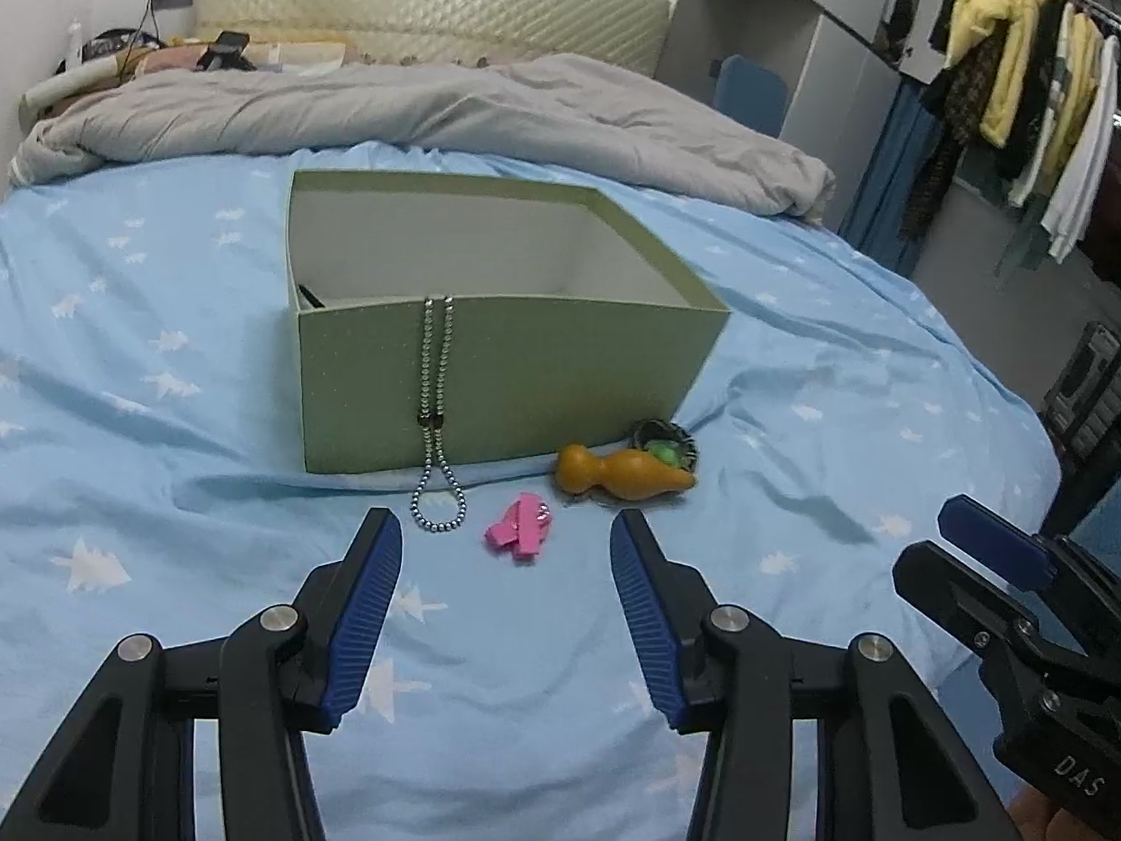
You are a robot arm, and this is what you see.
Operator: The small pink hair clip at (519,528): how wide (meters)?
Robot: About 0.034 m, judging by the image.
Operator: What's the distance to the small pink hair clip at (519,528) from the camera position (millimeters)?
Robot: Roughly 251 mm.
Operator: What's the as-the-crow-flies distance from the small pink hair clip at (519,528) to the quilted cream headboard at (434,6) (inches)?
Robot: Close to 71.4 in.
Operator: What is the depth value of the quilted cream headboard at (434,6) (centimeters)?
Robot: It's 140.4 cm away.
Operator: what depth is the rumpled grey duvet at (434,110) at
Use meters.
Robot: Approximately 0.707 m.
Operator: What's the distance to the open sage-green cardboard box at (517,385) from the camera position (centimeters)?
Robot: The depth is 26.6 cm.
